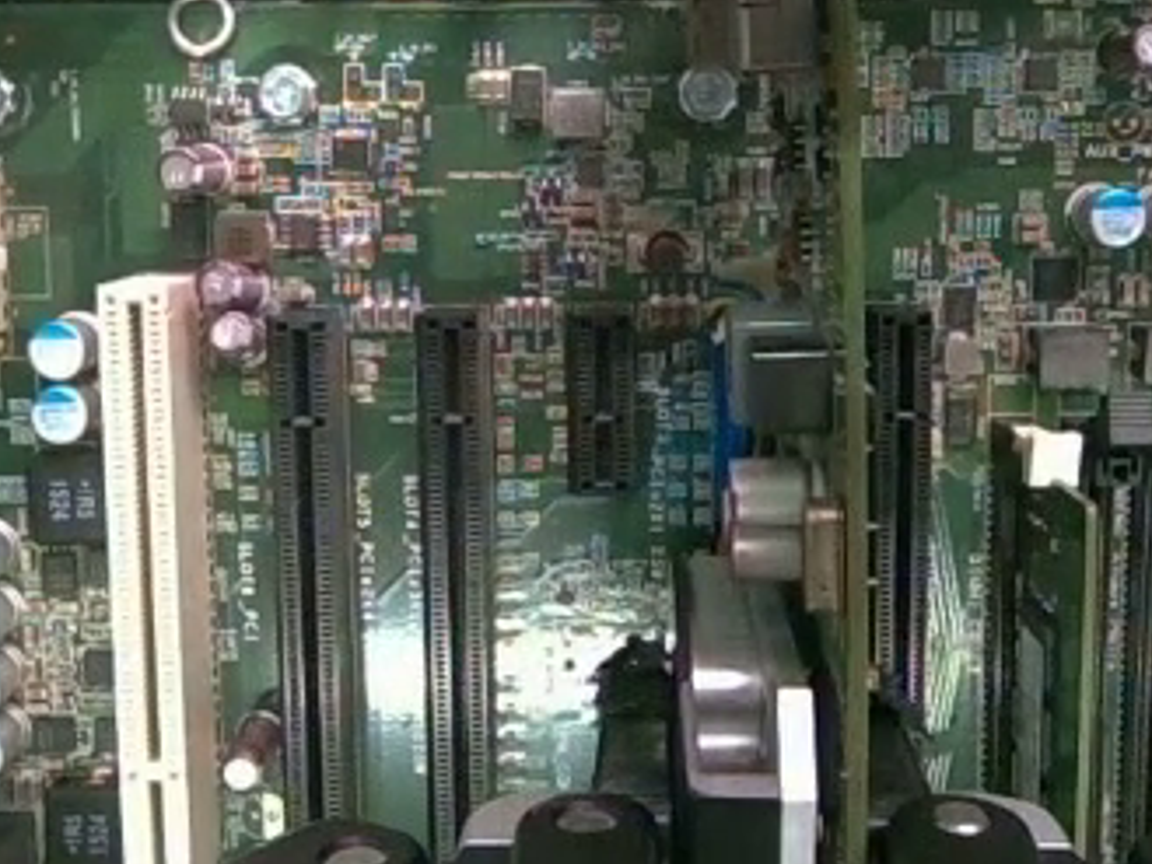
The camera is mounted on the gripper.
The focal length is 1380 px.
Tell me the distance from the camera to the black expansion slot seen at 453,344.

about 0.19 metres

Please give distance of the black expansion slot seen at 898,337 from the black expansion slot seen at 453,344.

about 0.06 metres

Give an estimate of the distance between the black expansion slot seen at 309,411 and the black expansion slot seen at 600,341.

about 0.04 metres

